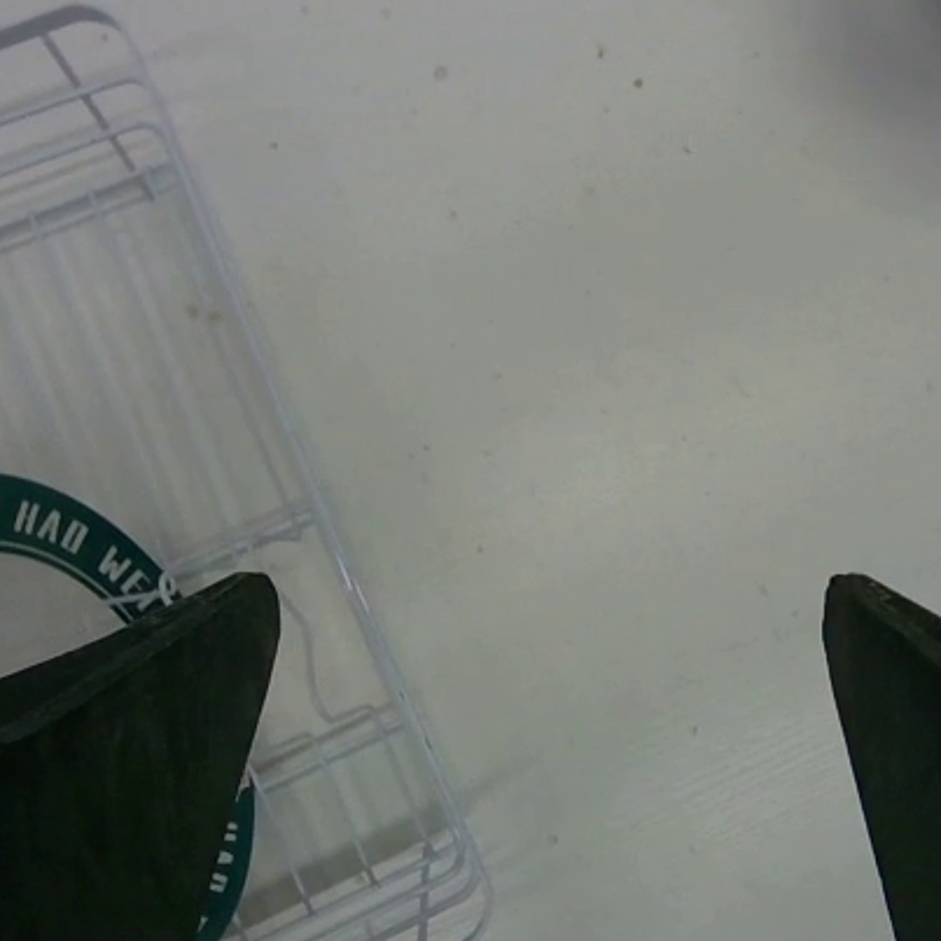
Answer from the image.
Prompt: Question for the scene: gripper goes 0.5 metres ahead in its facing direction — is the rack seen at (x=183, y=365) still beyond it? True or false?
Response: false

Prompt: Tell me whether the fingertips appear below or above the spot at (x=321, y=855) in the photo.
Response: The fingertips appear above the spot at (x=321, y=855) in the photo.

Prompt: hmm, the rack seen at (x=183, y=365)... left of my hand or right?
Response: Left, as far as I can tell.

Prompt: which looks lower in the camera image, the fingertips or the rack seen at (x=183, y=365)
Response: In the camera image, the fingertips appear lower than the rack seen at (x=183, y=365).

